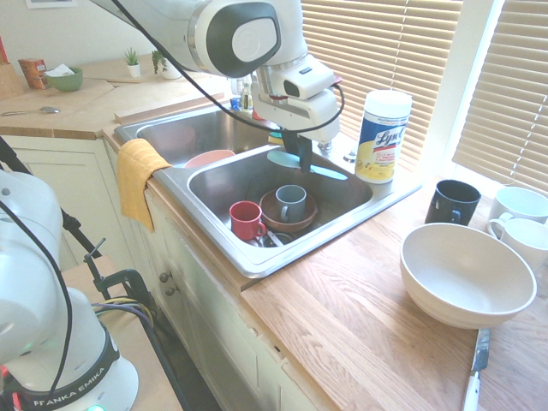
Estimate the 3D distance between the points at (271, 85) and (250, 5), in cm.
12.8
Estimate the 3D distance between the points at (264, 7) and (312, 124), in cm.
17.6
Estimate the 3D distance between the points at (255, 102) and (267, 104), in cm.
4.0
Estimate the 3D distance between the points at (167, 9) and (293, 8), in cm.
16.7
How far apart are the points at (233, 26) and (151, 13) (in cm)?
12.8
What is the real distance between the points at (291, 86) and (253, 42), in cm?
9.5
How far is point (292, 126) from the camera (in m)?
0.569
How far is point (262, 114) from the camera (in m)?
0.631
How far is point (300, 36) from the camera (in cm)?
47.8
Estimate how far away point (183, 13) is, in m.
0.434
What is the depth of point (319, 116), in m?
0.487
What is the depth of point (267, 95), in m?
0.586
